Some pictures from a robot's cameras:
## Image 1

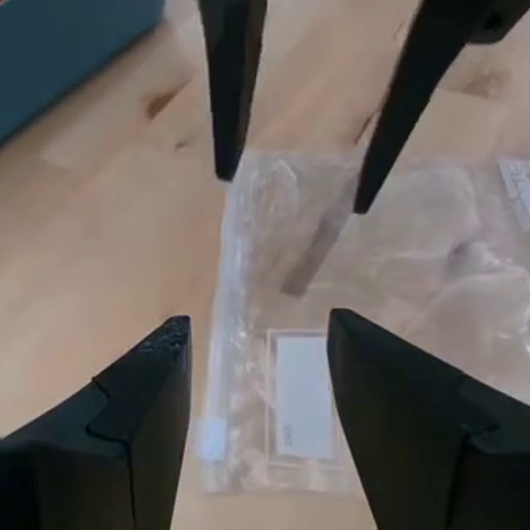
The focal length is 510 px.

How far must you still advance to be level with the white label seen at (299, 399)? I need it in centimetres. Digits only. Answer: 7.1
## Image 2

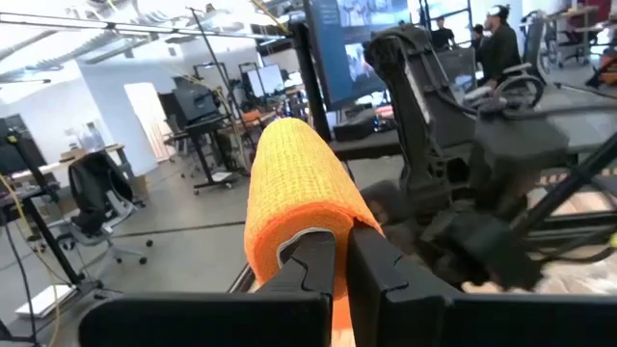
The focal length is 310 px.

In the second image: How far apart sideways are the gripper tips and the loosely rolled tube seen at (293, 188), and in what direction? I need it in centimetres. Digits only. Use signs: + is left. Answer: 1.6
